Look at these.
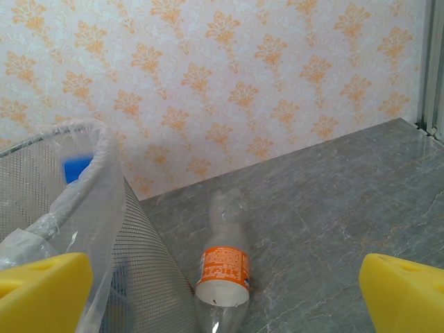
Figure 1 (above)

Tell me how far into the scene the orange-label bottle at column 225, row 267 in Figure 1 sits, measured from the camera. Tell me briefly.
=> It's about 34.6 centimeters away.
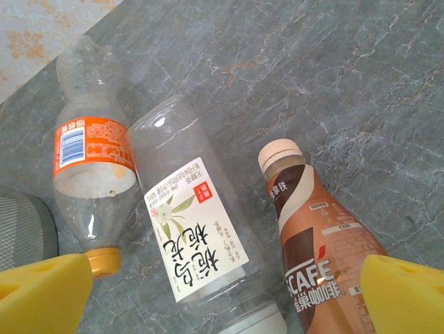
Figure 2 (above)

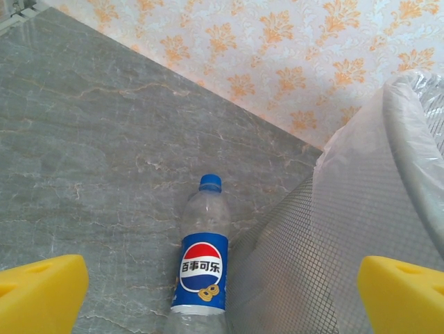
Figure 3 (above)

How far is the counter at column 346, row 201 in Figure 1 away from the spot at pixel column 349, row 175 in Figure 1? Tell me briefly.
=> Straight line: 6.5 centimeters.
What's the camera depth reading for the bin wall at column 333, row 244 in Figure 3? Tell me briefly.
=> It's roughly 17.8 centimeters from the lens.
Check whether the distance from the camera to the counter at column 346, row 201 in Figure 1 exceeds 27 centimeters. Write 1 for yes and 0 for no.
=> 1
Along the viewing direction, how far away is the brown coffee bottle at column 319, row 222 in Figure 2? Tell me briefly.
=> 15.1 centimeters from the camera.
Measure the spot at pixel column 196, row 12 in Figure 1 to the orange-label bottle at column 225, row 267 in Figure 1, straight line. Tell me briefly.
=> Best guess: 39.6 centimeters.
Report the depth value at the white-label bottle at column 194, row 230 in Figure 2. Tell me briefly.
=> It's roughly 17.8 centimeters from the lens.
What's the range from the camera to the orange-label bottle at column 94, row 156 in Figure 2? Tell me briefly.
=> Somewhere near 22.9 centimeters.
